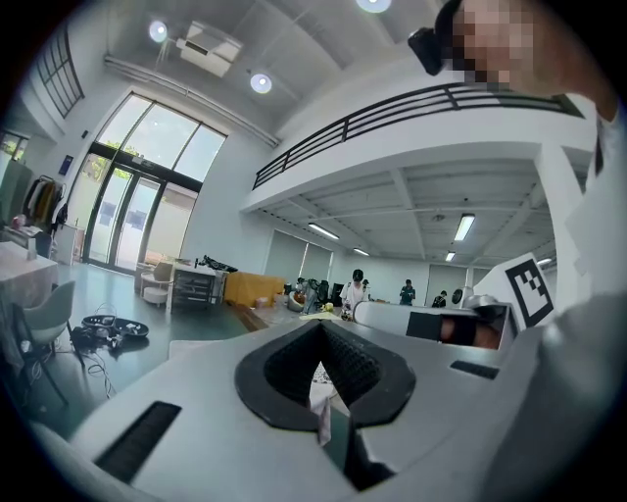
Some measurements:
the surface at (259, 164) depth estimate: 3.60 m
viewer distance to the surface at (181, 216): 2.64 m
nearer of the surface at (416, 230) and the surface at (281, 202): The surface at (416, 230)
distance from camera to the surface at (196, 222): 2.71 m
